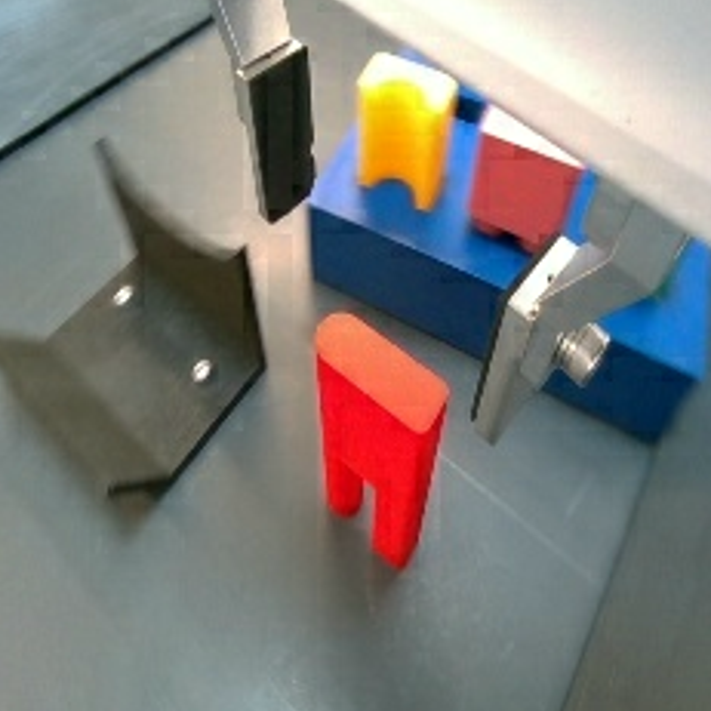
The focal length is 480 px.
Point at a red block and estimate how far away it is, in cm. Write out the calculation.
Position in the image: (524, 186)
Edge pixels: (477, 164), (567, 203)
Apparent size = sqrt((567 - 477)^2 + (203 - 164)^2) = 98 px
True size: about 4.8 cm
Distance from the camera = focal length * true size / apparent size = 480 * 4.8 / 98 = 23.5 cm
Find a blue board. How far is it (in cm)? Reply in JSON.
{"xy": [432, 272], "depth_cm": 28.0}
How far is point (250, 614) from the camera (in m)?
0.23
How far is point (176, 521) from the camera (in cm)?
25.6
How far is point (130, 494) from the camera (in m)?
0.26
